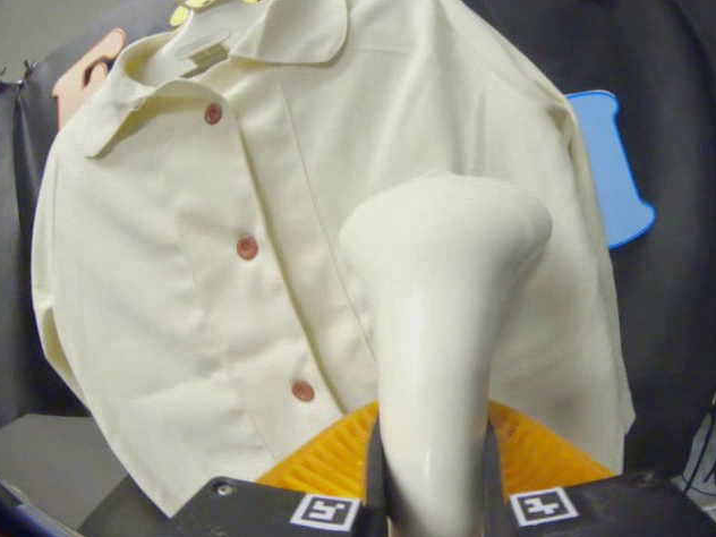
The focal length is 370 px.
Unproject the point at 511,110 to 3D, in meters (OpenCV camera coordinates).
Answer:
(0.090, -0.111, 0.193)

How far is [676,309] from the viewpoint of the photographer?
479 mm

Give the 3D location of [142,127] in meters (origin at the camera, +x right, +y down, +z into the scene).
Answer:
(-0.158, -0.106, 0.211)

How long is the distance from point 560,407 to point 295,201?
214 mm

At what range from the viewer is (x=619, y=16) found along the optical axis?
42.0 centimetres

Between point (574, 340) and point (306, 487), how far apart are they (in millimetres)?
182

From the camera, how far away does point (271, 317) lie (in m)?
0.204

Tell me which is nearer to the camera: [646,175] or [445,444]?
[445,444]

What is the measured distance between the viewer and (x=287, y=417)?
0.205 m

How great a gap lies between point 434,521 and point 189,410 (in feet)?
0.609

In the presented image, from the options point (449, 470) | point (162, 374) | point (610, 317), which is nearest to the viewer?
point (449, 470)

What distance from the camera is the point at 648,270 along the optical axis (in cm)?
48.3

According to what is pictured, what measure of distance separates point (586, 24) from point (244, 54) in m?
0.653

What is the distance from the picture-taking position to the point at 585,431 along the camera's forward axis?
185 mm

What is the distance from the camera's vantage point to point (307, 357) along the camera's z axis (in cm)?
20.1

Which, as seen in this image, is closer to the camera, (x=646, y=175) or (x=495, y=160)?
(x=495, y=160)

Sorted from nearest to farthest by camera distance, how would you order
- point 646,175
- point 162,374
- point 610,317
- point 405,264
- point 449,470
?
point 449,470
point 405,264
point 610,317
point 162,374
point 646,175

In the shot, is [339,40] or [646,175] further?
[646,175]

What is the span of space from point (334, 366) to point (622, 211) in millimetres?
541

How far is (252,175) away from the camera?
0.205 metres

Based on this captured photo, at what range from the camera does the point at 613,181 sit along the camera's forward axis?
1.563 ft

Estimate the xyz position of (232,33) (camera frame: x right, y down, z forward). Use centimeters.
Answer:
(-10.8, -19.8, 21.6)

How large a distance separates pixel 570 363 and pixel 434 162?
0.162 metres
